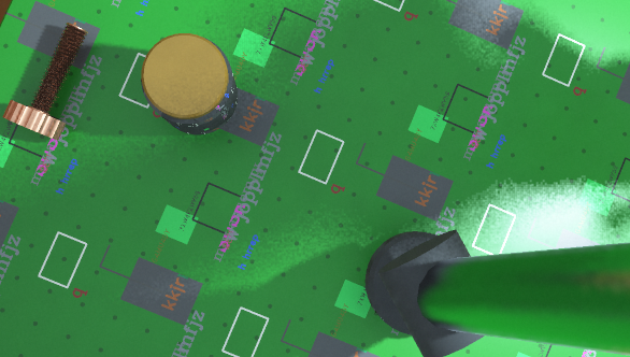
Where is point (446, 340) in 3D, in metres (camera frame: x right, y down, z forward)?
(0.095, 0.117, 0.657)

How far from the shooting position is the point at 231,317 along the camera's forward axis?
81.0 cm

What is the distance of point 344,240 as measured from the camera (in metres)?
0.817

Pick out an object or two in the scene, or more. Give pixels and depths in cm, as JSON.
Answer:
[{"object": "jar", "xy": [189, 83], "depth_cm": 68.9}, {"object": "bolt", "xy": [48, 87], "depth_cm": 77.9}]

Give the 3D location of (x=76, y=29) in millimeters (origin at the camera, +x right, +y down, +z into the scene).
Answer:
(-200, -125, 782)

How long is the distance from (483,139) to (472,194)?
0.167ft

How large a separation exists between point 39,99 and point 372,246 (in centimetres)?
31.1

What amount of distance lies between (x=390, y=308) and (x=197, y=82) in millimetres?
255

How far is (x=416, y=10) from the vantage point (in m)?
0.827

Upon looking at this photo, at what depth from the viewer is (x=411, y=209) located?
0.821m

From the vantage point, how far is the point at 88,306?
0.805 m

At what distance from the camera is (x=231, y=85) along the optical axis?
0.710 m

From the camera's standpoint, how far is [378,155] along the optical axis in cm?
82.1

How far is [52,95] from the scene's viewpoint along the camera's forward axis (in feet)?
2.559
